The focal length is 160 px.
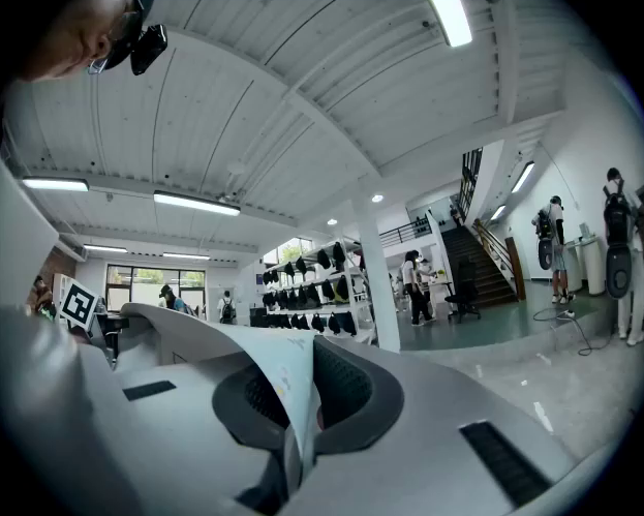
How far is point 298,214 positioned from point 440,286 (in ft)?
11.229

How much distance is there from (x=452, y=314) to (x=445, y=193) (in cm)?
662.4

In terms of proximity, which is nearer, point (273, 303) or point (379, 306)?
point (379, 306)

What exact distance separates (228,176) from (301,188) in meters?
1.087

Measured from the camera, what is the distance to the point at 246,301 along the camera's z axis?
5102 mm

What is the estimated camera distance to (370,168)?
6.133 ft

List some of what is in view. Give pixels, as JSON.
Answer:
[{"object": "cloth", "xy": [269, 370]}]

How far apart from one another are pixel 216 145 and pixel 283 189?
45.88 inches

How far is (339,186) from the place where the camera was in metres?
2.435

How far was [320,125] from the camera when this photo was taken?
3.998ft

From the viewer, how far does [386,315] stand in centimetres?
188.7

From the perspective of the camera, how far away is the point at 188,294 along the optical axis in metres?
4.113

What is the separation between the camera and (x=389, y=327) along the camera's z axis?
1.851 metres

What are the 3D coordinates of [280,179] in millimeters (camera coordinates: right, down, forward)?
(-590, -1133, 2070)

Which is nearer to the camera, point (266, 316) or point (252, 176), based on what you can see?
point (252, 176)

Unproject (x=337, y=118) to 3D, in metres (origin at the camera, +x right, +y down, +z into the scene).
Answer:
(0.167, -1.427, 1.287)

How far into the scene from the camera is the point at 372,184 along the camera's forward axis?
2174mm

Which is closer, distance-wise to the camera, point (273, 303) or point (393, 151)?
point (393, 151)
